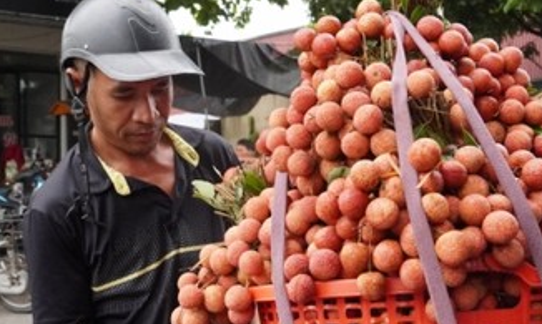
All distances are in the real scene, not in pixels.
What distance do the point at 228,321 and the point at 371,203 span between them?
0.38 m

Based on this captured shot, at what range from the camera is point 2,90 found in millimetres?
14627

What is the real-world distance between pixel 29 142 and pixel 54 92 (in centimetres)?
95

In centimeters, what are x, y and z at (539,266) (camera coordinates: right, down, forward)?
(33, 13, 109)

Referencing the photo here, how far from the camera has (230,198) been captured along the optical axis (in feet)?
4.93

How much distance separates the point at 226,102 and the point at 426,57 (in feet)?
40.9

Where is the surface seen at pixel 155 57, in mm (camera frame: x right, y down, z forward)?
(-231, -208, 1804)

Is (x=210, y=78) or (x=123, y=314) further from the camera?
(x=210, y=78)

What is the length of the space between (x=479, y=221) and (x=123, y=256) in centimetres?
89

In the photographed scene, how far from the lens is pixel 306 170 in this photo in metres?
1.29

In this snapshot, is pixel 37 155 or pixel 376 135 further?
pixel 37 155

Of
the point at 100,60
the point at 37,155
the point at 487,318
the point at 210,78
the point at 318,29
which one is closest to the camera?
the point at 487,318

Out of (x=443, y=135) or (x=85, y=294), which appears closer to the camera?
(x=443, y=135)

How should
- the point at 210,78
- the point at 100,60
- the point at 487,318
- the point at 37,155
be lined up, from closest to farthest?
the point at 487,318 < the point at 100,60 < the point at 210,78 < the point at 37,155

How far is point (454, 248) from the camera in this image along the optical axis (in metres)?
1.08

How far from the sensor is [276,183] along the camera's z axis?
51.0 inches

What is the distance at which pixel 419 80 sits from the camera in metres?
1.21

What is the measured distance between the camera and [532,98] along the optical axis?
4.62 feet

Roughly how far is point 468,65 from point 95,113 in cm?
82

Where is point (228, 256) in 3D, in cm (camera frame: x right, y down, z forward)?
(-6, 14, 135)

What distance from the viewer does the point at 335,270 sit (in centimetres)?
117

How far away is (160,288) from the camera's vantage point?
180cm

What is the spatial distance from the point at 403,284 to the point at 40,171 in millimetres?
10378
